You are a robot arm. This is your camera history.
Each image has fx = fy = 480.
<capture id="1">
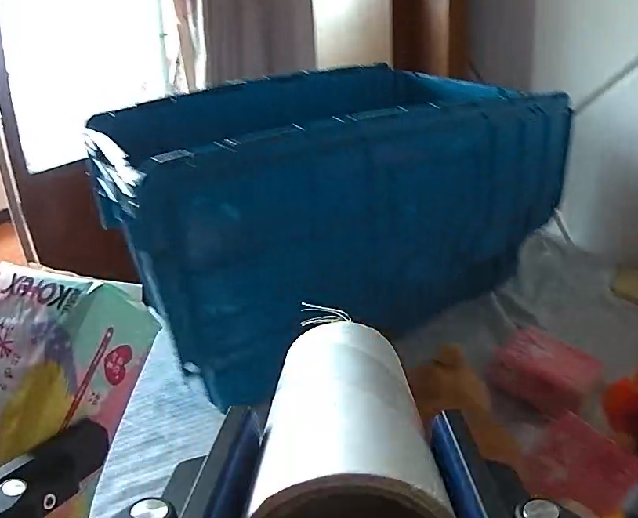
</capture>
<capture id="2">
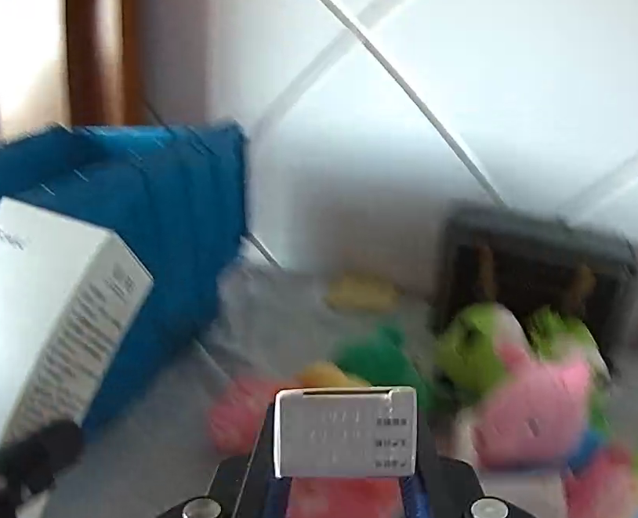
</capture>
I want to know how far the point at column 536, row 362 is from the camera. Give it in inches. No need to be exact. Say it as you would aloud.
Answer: Sixteen inches.
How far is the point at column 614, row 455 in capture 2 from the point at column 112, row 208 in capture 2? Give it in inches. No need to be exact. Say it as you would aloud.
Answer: Twenty-one inches.
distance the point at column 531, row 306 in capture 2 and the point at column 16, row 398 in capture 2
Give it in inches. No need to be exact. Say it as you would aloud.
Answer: Twenty-five inches.
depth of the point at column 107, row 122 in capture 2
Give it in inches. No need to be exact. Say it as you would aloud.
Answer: Thirty-four inches.
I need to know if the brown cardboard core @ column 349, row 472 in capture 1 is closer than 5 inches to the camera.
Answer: Yes.
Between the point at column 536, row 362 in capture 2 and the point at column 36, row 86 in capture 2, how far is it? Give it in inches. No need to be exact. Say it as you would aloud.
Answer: Forty-one inches.
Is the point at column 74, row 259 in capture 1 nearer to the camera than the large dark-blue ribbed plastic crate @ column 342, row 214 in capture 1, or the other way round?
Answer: The large dark-blue ribbed plastic crate @ column 342, row 214 in capture 1.
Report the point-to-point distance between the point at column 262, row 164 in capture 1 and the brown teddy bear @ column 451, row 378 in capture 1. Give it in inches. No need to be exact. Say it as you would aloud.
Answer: Ten inches.
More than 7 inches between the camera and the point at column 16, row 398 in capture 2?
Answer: No.
